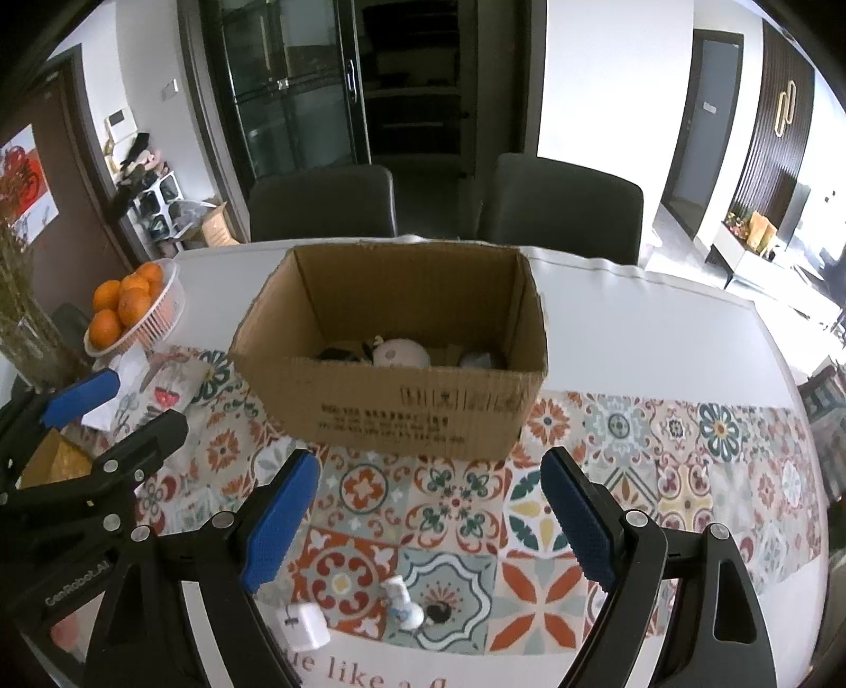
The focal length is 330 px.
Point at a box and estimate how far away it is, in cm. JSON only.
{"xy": [402, 403], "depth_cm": 23.0}
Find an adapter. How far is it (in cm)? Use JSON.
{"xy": [303, 627], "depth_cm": 18.5}
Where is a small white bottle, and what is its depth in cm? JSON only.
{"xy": [402, 604], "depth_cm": 21.8}
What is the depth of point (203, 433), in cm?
34.1
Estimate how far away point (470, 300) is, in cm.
33.4
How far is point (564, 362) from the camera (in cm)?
38.7
